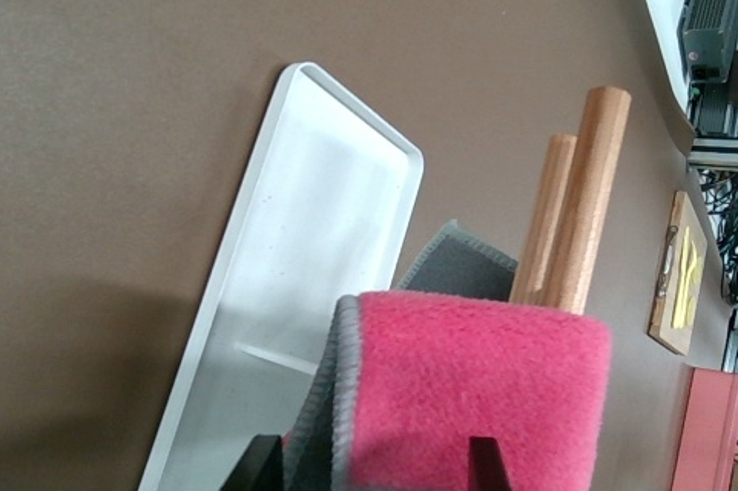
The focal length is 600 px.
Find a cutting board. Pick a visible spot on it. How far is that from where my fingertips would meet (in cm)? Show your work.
Where the fingertips would meet: at (375, 466), depth ≈ 16.4 cm
Cutting board: at (681, 264), depth ≈ 98.0 cm
Ahead = object depth − fingertip depth = 98.0 − 16.4 = 81.6 cm
Right of the fingertips ≈ 45.6 cm
Down from the fingertips ≈ -2.4 cm
Distance = √(ahead² + right² + down²) = √(81.6² + 45.6² + (-2.4)²) = 93.5 cm
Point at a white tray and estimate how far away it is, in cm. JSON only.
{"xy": [313, 235], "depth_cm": 27.6}
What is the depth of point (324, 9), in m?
0.262
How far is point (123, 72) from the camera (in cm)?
19.2
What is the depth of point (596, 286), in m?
0.659
